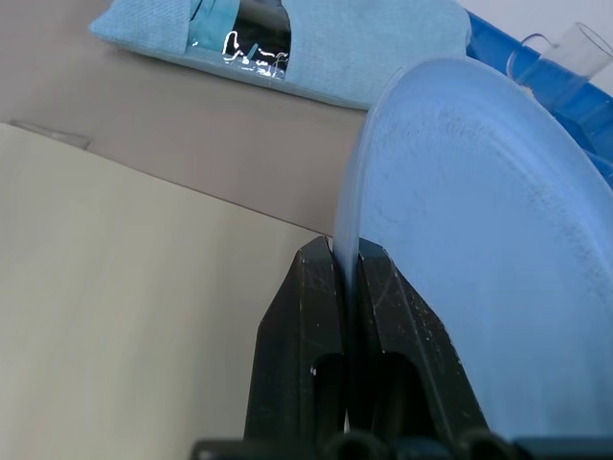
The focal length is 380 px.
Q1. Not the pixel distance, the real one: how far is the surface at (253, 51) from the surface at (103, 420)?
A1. 255 mm

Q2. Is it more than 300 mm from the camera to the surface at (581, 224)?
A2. no

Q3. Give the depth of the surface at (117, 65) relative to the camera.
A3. 259 mm

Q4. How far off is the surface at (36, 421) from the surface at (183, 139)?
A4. 174 mm

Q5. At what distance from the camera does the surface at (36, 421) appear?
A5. 139 mm

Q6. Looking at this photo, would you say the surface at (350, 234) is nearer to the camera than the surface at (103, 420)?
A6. yes

